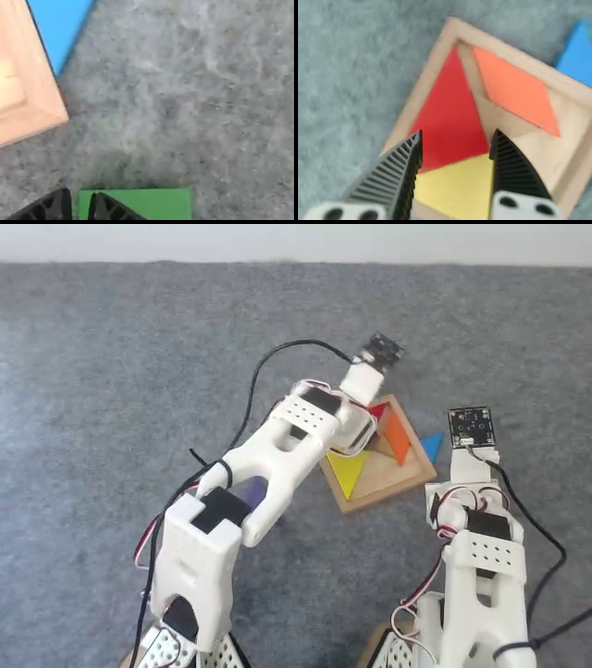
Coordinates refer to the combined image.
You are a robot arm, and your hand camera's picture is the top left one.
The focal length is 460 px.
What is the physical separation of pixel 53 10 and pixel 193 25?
0.049 m

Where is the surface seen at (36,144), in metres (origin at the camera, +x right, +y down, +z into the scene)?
(-0.036, 0.011, 0.150)

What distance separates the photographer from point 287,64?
170 mm

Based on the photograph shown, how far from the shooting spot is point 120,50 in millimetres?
159

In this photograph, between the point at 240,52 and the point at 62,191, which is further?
the point at 240,52

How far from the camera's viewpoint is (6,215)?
0.475 ft

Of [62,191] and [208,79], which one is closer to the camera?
[62,191]

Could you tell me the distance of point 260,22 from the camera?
0.558 feet

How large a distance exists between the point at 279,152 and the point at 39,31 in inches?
3.60

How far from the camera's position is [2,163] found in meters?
0.147

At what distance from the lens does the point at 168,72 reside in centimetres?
16.2

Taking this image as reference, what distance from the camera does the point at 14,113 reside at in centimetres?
14.6

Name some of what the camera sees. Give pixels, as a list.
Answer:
- green square [158, 218]

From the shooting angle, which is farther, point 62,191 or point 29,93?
point 29,93

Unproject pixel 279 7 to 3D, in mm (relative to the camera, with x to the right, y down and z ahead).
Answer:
(46, -36, 172)

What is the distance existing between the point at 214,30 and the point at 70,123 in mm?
60

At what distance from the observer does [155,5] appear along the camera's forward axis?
6.42 inches
